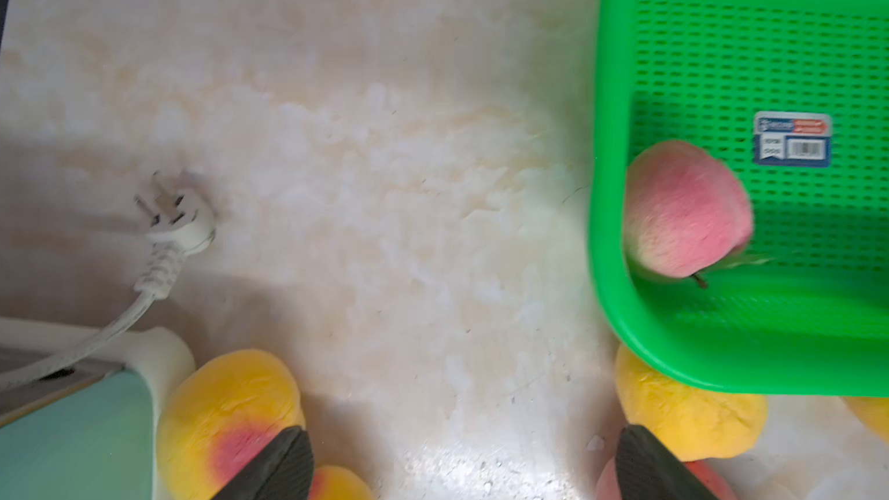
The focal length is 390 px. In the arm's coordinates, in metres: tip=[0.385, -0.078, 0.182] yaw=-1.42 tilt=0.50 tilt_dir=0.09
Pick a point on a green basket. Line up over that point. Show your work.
Green basket: at (784, 4)
Spot straight below the gripper: (449, 318)
Gap right in the picture ≈ 0.228 m
Gap up in the picture ≈ 0.200 m
Picture right, in the arm's axes = (cos(yaw), sin(yaw)) = (cos(-1.42), sin(-1.42)) = (0.150, -0.989)
Picture up, in the arm's axes = (-sin(yaw), cos(yaw)) = (0.989, 0.150)
Move = gap right · picture right + gap up · picture up = 0.228 · (0.150, -0.989) + 0.200 · (0.989, 0.150) = (0.232, -0.195) m
Goal = tip + move = (0.385, -0.078) + (0.232, -0.195) = (0.617, -0.273) m
Distance to move = √(0.232² + (-0.195)²) = 0.303 m
Lined up before moving (within 0.02 m)? 0.303 ≥ 0.02, so no
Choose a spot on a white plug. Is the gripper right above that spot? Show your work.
White plug: at (181, 219)
Spot straight below the gripper: (449, 318)
Gap right in the picture ≈ -0.161 m
Gap up in the picture ≈ 0.062 m
Picture right, in the arm's axes = (cos(yaw), sin(yaw)) = (cos(-1.42), sin(-1.42)) = (0.150, -0.989)
Picture up, in the arm's axes = (-sin(yaw), cos(yaw)) = (0.989, 0.150)
Move = gap right · picture right + gap up · picture up = -0.161 · (0.150, -0.989) + 0.062 · (0.989, 0.150) = (0.037, 0.169) m
Goal = tip + move = (0.385, -0.078) + (0.037, 0.169) = (0.422, 0.091) m
Distance to move = √(0.037² + 0.169²) = 0.173 m
Lined up (within 0.02 m)? 0.173 ≥ 0.02, so no
